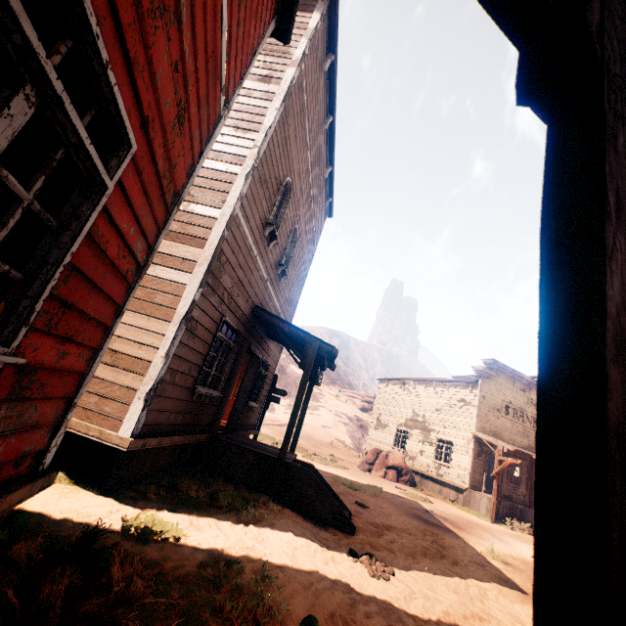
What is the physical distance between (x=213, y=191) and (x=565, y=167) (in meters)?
5.70

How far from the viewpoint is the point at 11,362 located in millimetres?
1580

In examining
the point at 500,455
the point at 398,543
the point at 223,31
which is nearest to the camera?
the point at 223,31

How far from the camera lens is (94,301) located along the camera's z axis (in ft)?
7.89

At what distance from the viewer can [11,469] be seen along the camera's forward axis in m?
2.16

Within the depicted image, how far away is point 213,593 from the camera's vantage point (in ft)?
9.39

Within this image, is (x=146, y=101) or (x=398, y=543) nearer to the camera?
(x=146, y=101)

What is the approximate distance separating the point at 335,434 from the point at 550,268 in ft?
116

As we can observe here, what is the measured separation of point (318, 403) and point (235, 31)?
4287 centimetres

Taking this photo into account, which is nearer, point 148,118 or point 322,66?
point 148,118

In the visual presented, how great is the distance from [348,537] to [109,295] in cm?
653

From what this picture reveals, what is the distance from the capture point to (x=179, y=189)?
325 centimetres

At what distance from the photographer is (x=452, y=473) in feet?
62.2

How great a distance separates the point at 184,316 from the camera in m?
4.81

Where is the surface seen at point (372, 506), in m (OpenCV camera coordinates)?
(1.90, 6.22, 10.07)

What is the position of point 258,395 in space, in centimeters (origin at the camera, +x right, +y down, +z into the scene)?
(-189, 288, 1090)

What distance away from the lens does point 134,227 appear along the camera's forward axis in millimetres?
2607

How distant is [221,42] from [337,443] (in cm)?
3280

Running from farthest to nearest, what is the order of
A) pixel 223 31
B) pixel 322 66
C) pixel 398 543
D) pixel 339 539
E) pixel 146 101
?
pixel 322 66
pixel 398 543
pixel 339 539
pixel 223 31
pixel 146 101

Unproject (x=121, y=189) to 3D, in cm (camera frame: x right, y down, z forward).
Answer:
(-134, -87, 219)

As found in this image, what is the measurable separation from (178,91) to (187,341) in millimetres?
3600

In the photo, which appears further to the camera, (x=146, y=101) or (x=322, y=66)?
(x=322, y=66)

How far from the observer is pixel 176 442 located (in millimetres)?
5465
